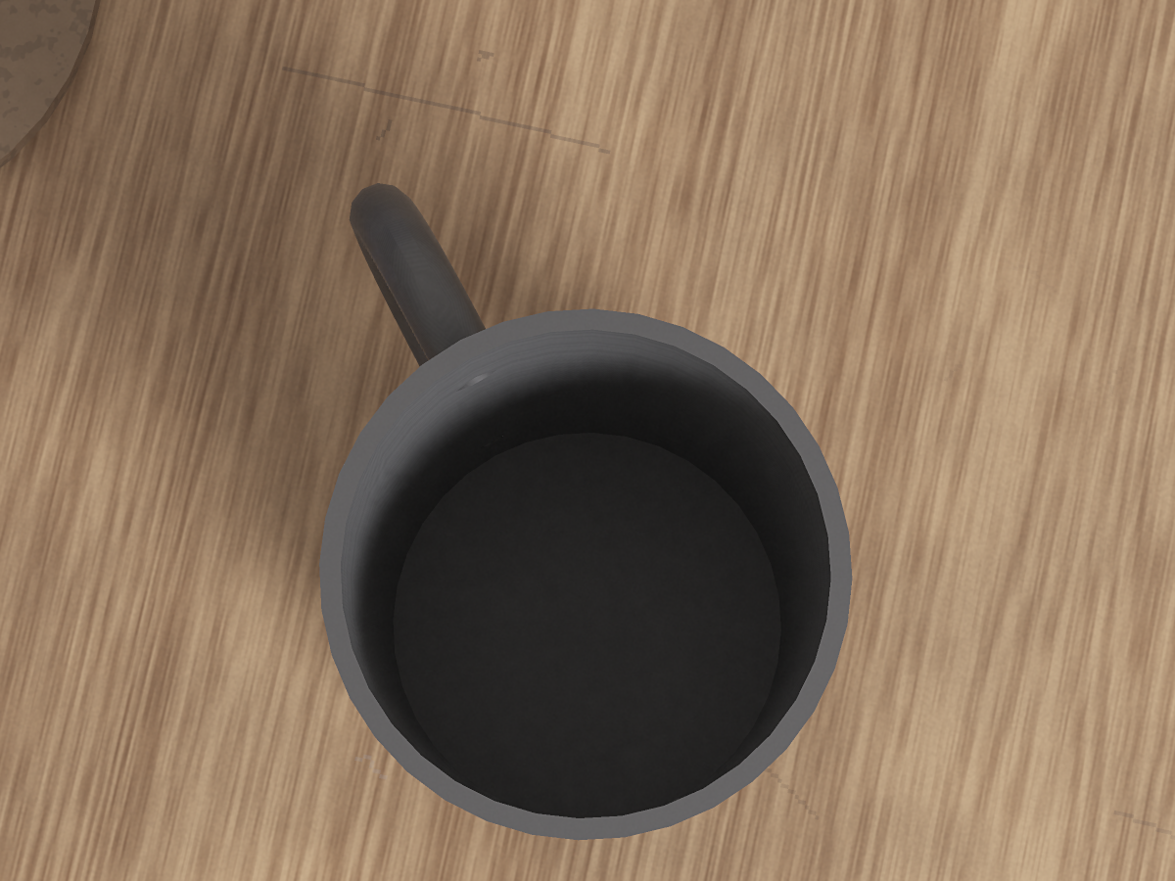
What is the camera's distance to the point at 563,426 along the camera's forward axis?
0.50m

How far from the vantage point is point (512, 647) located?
50.7 centimetres

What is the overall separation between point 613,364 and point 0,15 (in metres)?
0.16

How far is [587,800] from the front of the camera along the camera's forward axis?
1.652ft

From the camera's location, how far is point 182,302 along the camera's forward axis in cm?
52.0

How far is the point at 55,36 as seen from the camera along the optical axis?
0.52m

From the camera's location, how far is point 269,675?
511 millimetres

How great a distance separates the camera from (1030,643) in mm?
511

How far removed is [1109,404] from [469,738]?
0.428ft

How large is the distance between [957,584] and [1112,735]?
3.8cm

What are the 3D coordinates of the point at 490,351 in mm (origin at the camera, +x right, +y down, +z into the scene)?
(-14, -13, 408)

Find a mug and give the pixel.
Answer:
(576, 558)

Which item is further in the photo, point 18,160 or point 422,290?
point 18,160

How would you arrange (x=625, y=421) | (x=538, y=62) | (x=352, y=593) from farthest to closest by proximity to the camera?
(x=538, y=62) > (x=625, y=421) > (x=352, y=593)

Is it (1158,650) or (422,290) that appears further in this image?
(1158,650)

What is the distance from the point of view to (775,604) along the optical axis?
508mm

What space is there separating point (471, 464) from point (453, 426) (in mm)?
51

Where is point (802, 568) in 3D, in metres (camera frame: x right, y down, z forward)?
(0.034, 0.020, 0.452)
